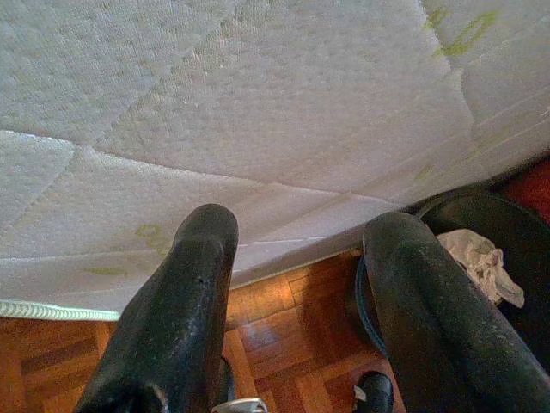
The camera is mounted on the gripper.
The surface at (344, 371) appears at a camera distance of 27.0 inches.
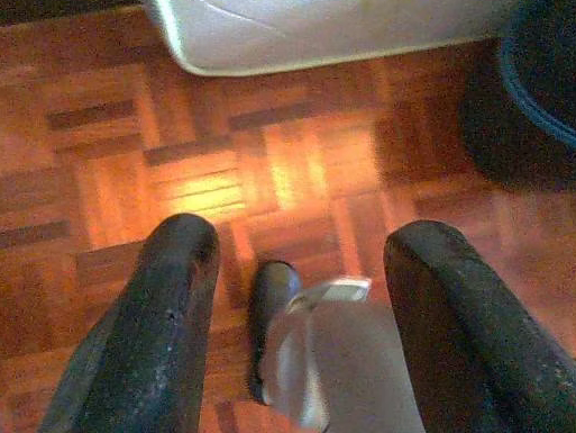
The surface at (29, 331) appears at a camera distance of 23.7 inches.
